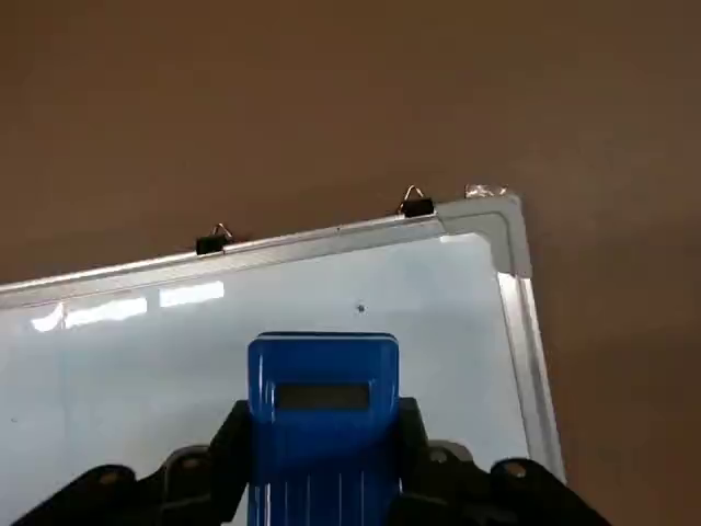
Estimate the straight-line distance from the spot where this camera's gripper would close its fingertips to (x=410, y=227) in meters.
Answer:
0.12

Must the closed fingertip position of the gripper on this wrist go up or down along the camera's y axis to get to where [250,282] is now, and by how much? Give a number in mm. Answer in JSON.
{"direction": "up", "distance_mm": 45}

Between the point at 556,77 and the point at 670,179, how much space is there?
84 mm

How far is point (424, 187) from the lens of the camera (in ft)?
0.80

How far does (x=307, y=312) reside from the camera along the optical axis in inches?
9.50

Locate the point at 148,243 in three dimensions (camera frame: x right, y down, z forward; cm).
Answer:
(-12.4, -1.3, 25.8)

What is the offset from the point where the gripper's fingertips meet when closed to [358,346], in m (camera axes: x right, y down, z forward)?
(0.011, -0.028, -0.019)

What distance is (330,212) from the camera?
249 millimetres

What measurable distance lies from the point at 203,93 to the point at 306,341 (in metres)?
0.19

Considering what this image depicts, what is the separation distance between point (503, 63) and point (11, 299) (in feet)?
1.07

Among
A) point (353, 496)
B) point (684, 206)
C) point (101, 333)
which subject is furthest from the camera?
point (101, 333)

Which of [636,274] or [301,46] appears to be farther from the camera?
[301,46]

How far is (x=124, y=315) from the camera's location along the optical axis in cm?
25.1

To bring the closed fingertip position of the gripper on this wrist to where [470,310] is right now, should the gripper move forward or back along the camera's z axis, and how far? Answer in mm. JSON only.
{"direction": "forward", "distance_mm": 77}

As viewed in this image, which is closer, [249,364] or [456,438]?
[249,364]

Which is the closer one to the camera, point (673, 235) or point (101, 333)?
point (673, 235)

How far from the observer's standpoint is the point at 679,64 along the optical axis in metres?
0.23

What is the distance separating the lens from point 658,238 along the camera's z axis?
23.2 centimetres

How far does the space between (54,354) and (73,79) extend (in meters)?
0.17

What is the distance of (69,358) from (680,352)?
35.1 cm

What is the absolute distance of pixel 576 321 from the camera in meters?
0.23

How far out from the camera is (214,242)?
24.4cm

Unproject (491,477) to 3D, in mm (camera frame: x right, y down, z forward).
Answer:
(34, 52, 103)

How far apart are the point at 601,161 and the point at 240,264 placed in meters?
0.21

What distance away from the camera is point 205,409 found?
9.68 inches

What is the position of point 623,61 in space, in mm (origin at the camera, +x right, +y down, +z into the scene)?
(153, -114, 236)

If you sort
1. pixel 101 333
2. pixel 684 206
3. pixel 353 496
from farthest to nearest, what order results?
pixel 101 333 > pixel 684 206 > pixel 353 496
